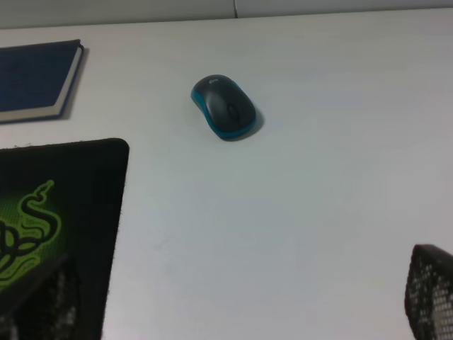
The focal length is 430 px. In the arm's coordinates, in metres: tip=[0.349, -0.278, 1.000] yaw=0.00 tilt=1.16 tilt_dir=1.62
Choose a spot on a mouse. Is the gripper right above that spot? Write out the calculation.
Mouse: at (224, 107)
Where the gripper would land: below the picture
Offset right in the picture: about -0.017 m
Offset up in the picture: about 0.331 m
Picture right, in the arm's axes = (cos(yaw), sin(yaw)) = (cos(0.00), sin(0.00)) = (1.000, 0.000)
Picture up, in the arm's axes = (-sin(yaw), cos(yaw)) = (0.000, 1.000)
Move = offset right * picture right + offset up * picture up = -0.017 * (1.000, 0.000) + 0.331 * (0.000, 1.000) = (-0.017, 0.331) m
New position = tip + move = (0.349, -0.278) + (-0.017, 0.331) = (0.332, 0.053) m
Distance to move = sqrt((-0.017)^2 + 0.331^2) = 0.331 m
Lined up (within 0.02 m)? 0.331 >= 0.02, so no
